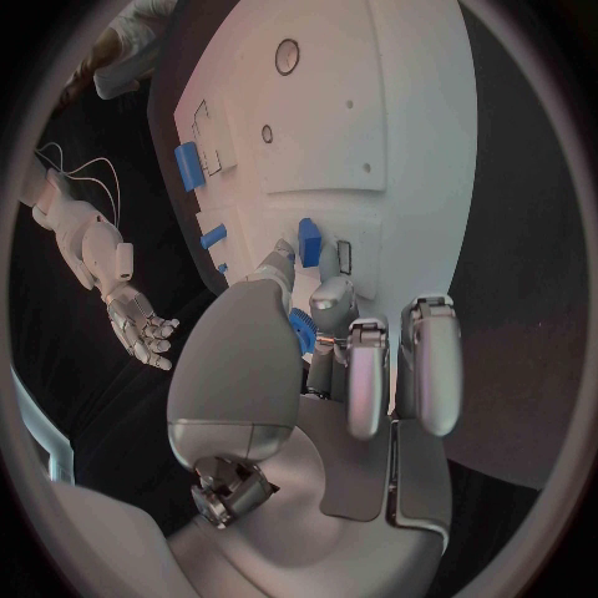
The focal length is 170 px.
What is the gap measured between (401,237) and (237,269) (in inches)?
9.10

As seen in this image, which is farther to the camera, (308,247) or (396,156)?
(308,247)

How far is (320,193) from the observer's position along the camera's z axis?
12.0 centimetres

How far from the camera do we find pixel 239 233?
21.3cm

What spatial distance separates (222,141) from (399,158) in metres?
0.17

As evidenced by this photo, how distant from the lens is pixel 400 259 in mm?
106

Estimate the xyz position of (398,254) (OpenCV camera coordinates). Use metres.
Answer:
(0.066, -0.025, 0.105)

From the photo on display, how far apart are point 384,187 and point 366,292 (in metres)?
0.07

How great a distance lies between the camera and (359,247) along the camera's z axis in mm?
117

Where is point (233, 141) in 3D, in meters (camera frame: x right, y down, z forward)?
(-0.073, -0.135, 0.144)

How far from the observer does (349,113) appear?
0.07m

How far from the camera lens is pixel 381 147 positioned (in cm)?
7.4

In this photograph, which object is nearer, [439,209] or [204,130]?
[439,209]

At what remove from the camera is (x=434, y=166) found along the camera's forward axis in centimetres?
6.4

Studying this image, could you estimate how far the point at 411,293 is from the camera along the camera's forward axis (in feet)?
0.36

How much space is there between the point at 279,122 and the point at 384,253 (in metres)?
0.11

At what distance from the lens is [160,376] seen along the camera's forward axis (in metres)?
0.68

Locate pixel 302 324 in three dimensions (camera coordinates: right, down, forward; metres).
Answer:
(0.000, 0.025, 0.215)

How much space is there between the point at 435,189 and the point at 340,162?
58mm

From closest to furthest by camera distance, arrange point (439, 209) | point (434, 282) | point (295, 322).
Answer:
point (439, 209) → point (434, 282) → point (295, 322)

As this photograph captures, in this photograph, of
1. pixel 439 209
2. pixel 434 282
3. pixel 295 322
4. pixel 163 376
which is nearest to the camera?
pixel 439 209

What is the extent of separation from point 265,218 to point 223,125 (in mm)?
98

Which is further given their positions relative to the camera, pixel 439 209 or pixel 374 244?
pixel 374 244
